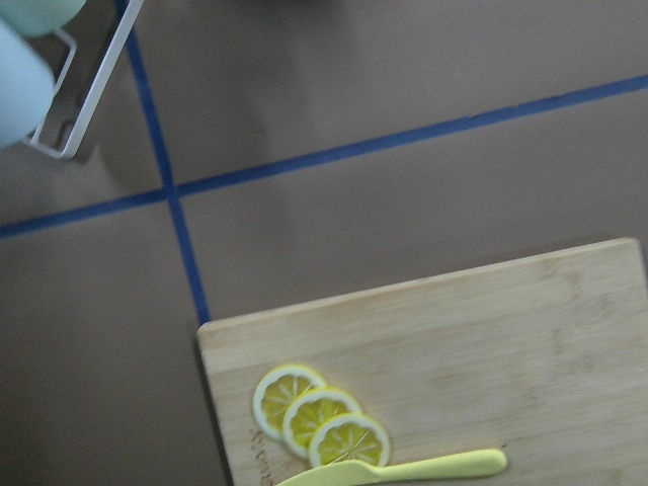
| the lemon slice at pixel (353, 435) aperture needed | 3.5 cm. |
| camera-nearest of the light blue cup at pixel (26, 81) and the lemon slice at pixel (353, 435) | The light blue cup. |
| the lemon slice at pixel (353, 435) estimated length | 5.7 cm. |
